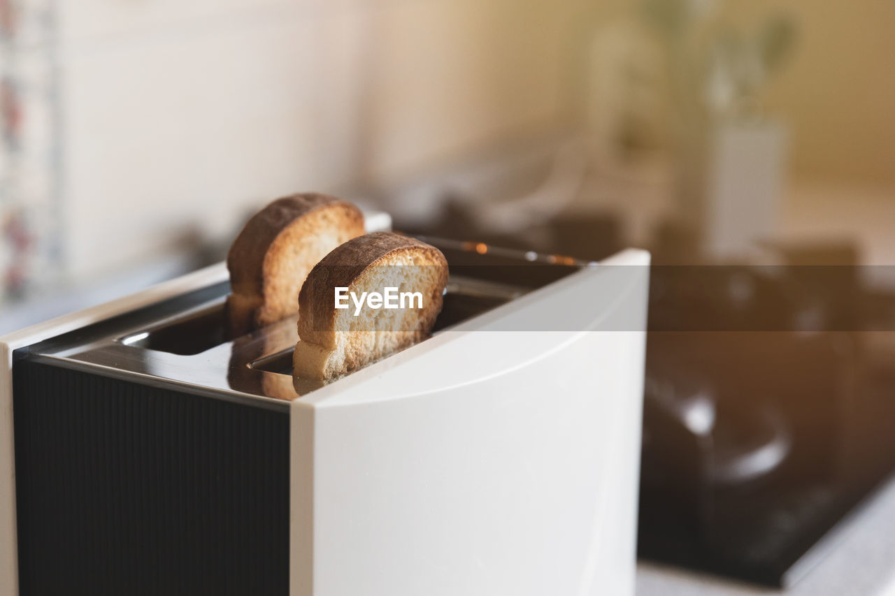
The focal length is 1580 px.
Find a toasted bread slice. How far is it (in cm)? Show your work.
Position in the image: (371, 325)
Edge pixels: (294, 364), (436, 248)
Size in pixels = sqrt((436 - 294)**2 + (364 - 248)**2) = 183 px
Real size ~ 7.7 cm
Depth = focal length * real size / size in pixels = 1580 * 7.7 / 183 = 66.5 cm
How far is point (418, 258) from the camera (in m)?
0.690
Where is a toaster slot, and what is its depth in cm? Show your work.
Position in the image: (450, 313)
Edge pixels: (249, 367), (523, 289)
Size in pixels = sqrt((523 - 249)**2 + (367 - 289)**2) = 285 px
Real size ~ 13.8 cm
Depth = focal length * real size / size in pixels = 1580 * 13.8 / 285 = 76.5 cm
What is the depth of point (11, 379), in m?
0.648
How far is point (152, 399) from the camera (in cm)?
62.0
